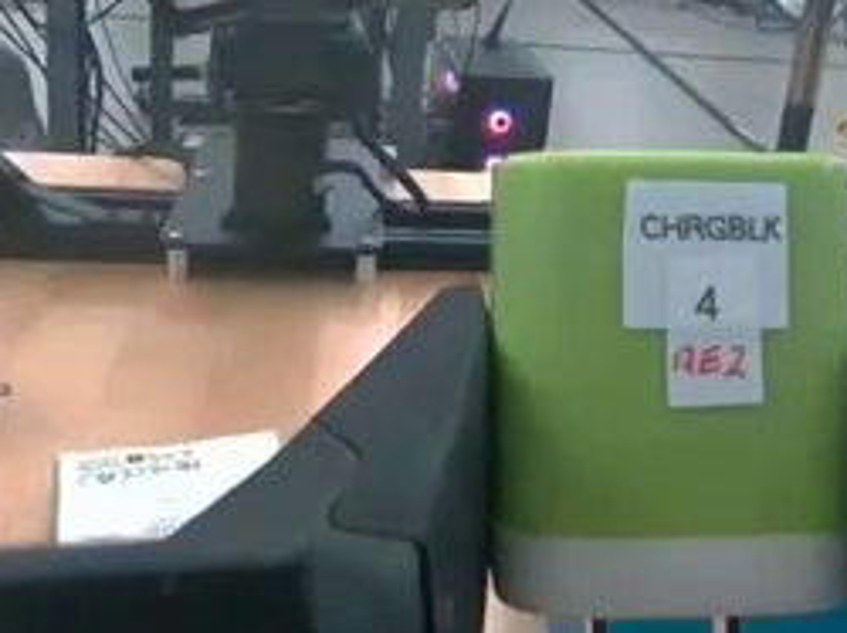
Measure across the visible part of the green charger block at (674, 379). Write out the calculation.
Real size ~ 3.7 cm
Edge pixels: (674, 154), (674, 614)
Size in the image = 614 - 154 = 460 px
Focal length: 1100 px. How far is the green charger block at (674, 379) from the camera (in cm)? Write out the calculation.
Depth = focal length * real size / size in the image = 1100 * 3.7 / 460 = 8.8 cm
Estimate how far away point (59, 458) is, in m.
0.43
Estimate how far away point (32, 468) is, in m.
0.45
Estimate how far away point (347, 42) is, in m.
0.63
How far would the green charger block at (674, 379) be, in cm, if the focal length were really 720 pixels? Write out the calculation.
Depth = focal length * real size / size in the image = 720 * 3.7 / 460 = 5.8 cm
